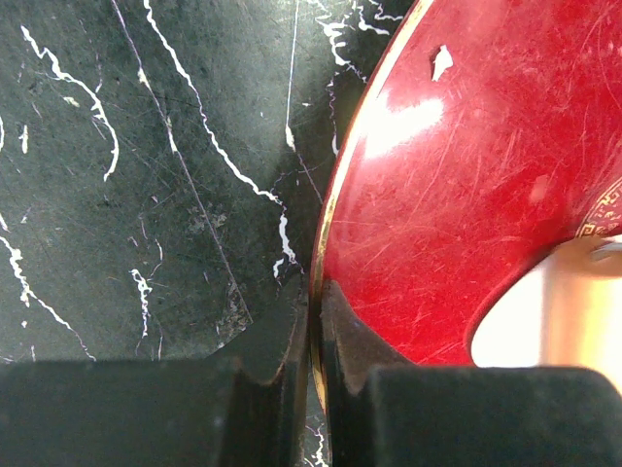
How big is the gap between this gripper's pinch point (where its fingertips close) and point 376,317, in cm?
2.9

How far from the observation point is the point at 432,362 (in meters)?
0.180

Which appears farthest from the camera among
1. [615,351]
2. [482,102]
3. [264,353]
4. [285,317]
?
[615,351]

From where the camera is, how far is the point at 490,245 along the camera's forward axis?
6.15 inches

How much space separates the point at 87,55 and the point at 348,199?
8.0cm

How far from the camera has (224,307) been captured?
14.8 cm

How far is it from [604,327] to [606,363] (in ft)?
0.053

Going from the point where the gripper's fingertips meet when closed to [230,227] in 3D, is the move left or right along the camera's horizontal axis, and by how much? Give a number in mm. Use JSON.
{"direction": "left", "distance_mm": 27}

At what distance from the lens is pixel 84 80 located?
0.354 ft

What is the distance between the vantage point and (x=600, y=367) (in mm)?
153

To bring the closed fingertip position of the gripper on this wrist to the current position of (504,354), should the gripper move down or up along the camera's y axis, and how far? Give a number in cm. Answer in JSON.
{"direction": "down", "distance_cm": 3.6}

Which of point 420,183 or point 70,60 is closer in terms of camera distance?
point 70,60

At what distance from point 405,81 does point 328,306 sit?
0.223 feet

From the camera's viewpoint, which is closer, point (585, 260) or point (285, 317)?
point (285, 317)

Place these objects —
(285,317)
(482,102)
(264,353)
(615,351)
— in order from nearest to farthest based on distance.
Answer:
(264,353)
(285,317)
(482,102)
(615,351)

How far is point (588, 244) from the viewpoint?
16.2 cm

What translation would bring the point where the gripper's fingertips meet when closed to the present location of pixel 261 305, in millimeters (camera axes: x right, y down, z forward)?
(-19, 7, 2)

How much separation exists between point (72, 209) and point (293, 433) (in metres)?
0.093

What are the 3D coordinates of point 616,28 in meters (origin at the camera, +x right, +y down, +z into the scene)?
(0.095, -0.064, 0.128)

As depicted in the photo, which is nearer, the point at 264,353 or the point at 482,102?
the point at 264,353

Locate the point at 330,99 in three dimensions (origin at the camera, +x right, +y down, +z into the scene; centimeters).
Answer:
(0.6, -3.9, 12.3)

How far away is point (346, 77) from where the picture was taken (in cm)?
12.1

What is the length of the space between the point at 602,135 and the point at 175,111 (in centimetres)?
14.3

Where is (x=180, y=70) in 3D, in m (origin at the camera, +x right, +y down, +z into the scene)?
(-0.034, -0.043, 0.111)

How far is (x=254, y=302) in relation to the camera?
15.0cm

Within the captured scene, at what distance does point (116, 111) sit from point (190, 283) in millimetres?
58

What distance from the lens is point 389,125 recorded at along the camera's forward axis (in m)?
0.126
